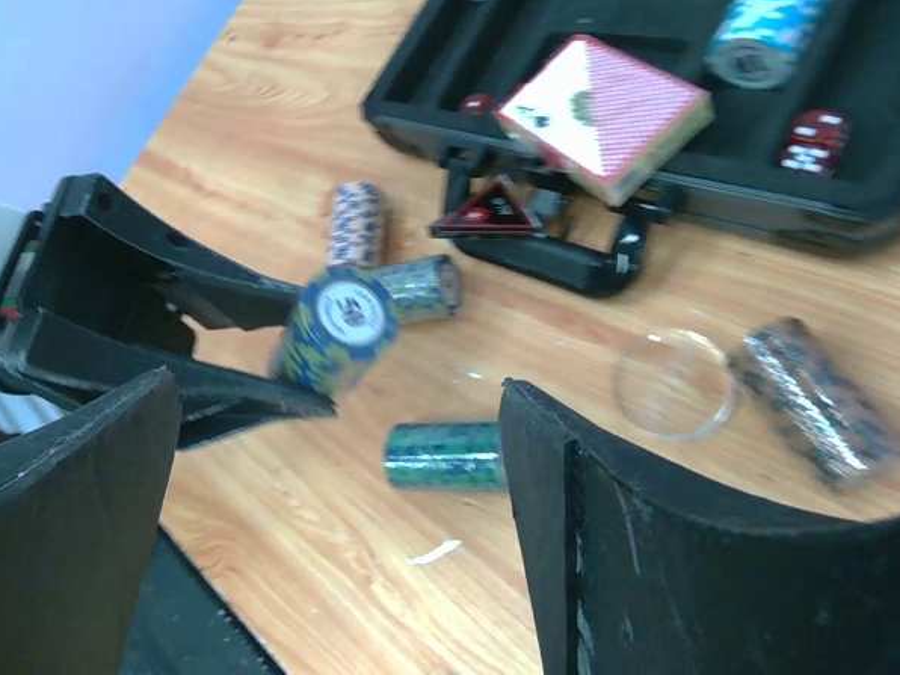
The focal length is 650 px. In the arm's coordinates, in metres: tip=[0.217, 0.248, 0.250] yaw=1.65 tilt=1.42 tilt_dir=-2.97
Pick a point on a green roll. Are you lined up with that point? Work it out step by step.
Green roll: pixel (441, 456)
Where the gripper would land, going straight down: (598, 542)
Offset right in the image ≈ -0.065 m
Offset up in the image ≈ 0.044 m
Image right, in the arm's axes = (cos(yaw), sin(yaw)) = (cos(1.65), sin(1.65)) = (-0.079, 0.997)
Image up, in the arm's axes = (-sin(yaw), cos(yaw)) = (-0.997, -0.079)
Move = offset right · image right + offset up · image up = -0.065 · (-0.079, 0.997) + 0.044 · (-0.997, -0.079) = (-0.039, -0.068) m
Target = tip + move = (0.217, 0.248) + (-0.039, -0.068) = (0.178, 0.180) m
Distance to move = √((-0.039)² + (-0.068)²) = 0.078 m
Lined up (within 0.02 m)? 0.078 ≥ 0.02, so no
